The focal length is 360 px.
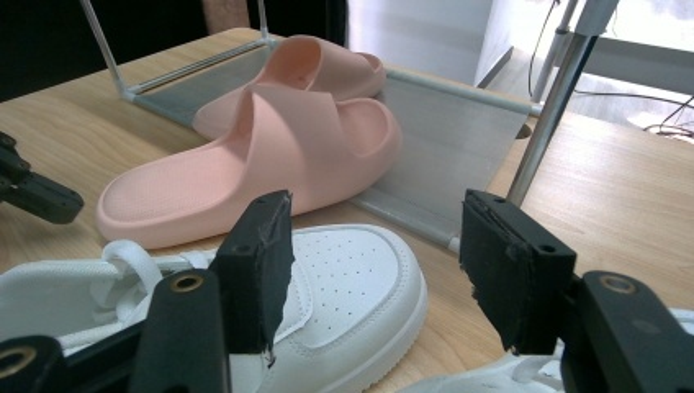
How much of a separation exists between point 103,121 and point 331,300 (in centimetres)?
39.5

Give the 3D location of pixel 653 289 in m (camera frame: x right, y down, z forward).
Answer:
(0.218, 0.066, 0.250)

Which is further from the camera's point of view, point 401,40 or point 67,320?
point 401,40

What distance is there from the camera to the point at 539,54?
2069mm

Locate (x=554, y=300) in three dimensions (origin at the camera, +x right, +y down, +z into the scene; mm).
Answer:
(42, 21, 71)

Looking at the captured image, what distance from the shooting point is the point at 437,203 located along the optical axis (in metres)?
0.312

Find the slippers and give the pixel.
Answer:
[247, 156]

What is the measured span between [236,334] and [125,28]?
4.810 ft

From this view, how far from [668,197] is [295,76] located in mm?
399

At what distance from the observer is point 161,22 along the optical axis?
4.226 feet

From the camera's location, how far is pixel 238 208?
268 millimetres

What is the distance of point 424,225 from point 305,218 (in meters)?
0.099

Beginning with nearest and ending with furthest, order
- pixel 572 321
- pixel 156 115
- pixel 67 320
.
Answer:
pixel 572 321 < pixel 67 320 < pixel 156 115

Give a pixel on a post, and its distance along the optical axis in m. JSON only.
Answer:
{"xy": [558, 99], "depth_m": 0.175}

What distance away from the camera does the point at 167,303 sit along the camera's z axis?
6.3 cm

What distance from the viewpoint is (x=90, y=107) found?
0.445 meters

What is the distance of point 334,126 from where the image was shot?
282mm

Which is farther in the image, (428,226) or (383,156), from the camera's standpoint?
(383,156)

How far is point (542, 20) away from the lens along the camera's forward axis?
209.2cm
